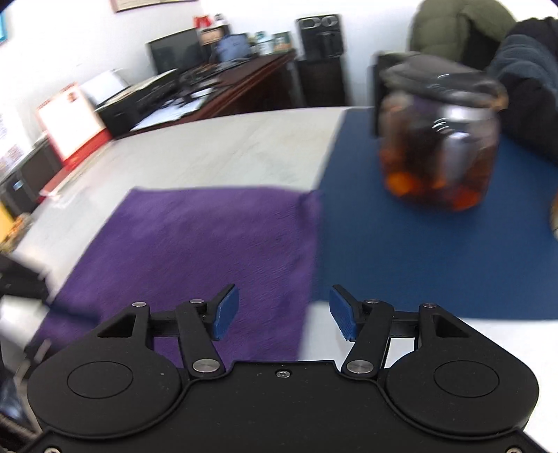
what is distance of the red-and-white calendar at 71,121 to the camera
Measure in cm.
55.2
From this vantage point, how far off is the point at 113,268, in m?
0.266
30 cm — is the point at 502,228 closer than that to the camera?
Yes.
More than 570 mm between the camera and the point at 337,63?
Yes.
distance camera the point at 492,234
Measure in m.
0.187
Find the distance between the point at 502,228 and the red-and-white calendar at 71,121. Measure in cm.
99.0
